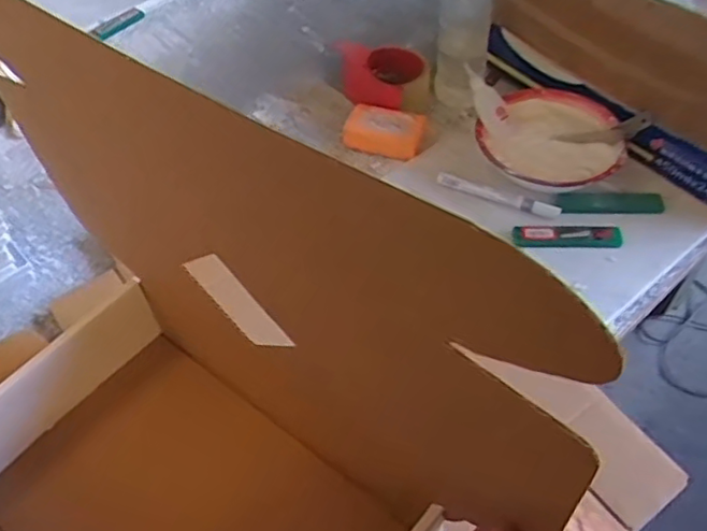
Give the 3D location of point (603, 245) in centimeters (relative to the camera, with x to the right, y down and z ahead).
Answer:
(26.4, -2.1, 71.4)

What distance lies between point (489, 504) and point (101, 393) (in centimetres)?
37.9

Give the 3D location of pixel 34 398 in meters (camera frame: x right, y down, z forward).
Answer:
(-0.276, 0.115, 0.586)

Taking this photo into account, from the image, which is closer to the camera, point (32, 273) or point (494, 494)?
point (494, 494)

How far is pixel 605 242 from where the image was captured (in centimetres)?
71.5

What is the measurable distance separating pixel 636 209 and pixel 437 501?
0.44m

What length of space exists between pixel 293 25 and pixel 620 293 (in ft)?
2.04

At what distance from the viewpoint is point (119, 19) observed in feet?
3.39

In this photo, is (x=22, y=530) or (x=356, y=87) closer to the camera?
(x=22, y=530)

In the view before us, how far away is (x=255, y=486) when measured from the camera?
565mm

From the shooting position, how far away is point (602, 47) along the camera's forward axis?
29.05 inches

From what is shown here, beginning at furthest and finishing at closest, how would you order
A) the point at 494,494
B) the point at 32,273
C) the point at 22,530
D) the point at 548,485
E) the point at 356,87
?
the point at 356,87 > the point at 32,273 > the point at 22,530 > the point at 494,494 > the point at 548,485

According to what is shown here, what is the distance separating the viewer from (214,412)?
0.59m

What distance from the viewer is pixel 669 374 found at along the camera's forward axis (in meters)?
1.44

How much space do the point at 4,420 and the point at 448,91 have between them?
606 millimetres

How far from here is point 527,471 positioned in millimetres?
343

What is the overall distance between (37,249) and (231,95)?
32.4 cm

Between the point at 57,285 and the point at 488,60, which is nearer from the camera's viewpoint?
the point at 57,285

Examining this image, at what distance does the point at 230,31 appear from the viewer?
39.48 inches

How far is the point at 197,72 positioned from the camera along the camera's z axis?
3.130 ft

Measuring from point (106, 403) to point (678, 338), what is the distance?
50.94 inches

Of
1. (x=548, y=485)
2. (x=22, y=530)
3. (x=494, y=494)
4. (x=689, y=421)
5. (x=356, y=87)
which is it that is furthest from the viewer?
(x=689, y=421)

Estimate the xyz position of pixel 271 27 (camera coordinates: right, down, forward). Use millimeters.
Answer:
(-123, -357, 1014)
